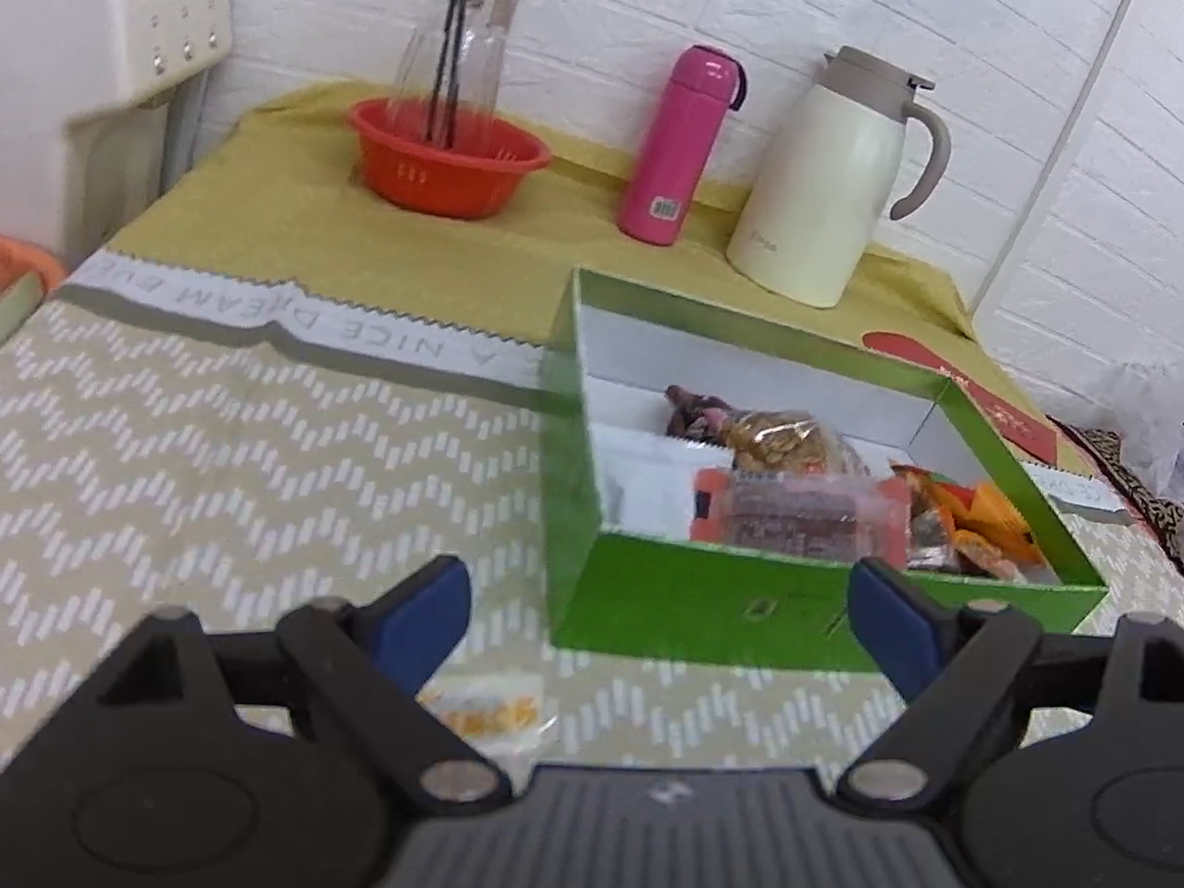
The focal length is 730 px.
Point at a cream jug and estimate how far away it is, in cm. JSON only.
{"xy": [836, 180], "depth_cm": 67.2}
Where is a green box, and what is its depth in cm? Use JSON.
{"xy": [753, 612], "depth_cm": 27.1}
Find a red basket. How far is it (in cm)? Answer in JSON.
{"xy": [449, 161], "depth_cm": 52.0}
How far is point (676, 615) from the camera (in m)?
0.266
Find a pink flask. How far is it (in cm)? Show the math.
Position in the image: (680, 146)
Endpoints: (646, 131), (708, 158)
Apparent span = √((708 - 646)² + (158 - 131)²) = 68 px
Physical span ≈ 6.5 cm
Distance from the camera = focal length · physical span / apparent span = 730 · 6.5 / 68 = 69.8 cm
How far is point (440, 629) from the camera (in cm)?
12.0
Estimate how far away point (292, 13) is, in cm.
57.7
